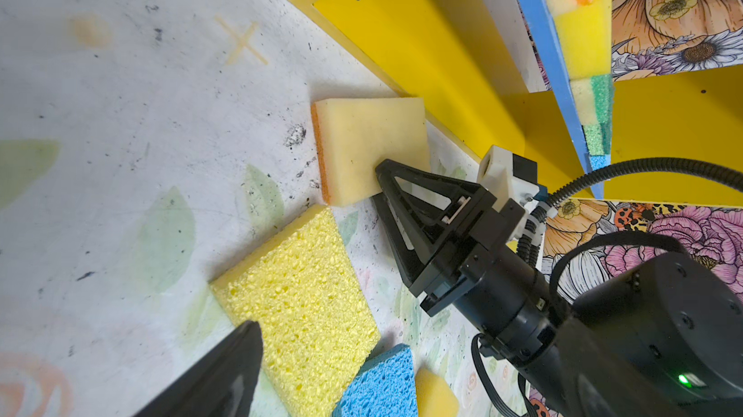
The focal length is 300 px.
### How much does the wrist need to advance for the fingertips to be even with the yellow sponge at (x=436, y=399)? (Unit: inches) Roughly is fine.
Measured along the approach axis, the fingertips are short of the yellow sponge at (x=436, y=399) by 5 in.

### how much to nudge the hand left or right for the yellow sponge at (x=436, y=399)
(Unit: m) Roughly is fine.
I need to move sideways to line up with the yellow sponge at (x=436, y=399), and the move is 0.03 m right.

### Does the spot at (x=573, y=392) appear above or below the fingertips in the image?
In the image, the spot at (x=573, y=392) is below the fingertips.

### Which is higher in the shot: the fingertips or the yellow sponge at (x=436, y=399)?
The fingertips are higher in the shot.

